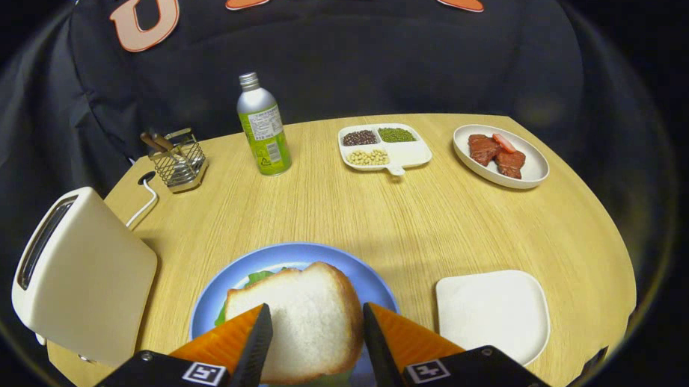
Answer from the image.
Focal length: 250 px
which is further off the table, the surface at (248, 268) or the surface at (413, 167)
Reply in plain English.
Of the surface at (248, 268) and the surface at (413, 167), the surface at (248, 268) is higher.
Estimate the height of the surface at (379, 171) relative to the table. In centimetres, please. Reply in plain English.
Relative to the table, the height of the surface at (379, 171) is 0.0 cm.
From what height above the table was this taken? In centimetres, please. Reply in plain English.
The camera is 24.9 cm above the table.
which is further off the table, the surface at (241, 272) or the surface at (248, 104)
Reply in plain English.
The one that's higher is the surface at (248, 104).
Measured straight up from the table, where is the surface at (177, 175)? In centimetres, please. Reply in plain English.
The surface at (177, 175) is 3.9 cm above the table.
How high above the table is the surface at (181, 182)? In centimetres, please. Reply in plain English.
Relative to the table, the height of the surface at (181, 182) is 2.3 cm.
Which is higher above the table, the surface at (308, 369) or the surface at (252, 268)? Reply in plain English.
The one that's higher is the surface at (308, 369).
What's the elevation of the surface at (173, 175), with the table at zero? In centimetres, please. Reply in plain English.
Measured up from the table, the surface at (173, 175) is at 4.1 cm.
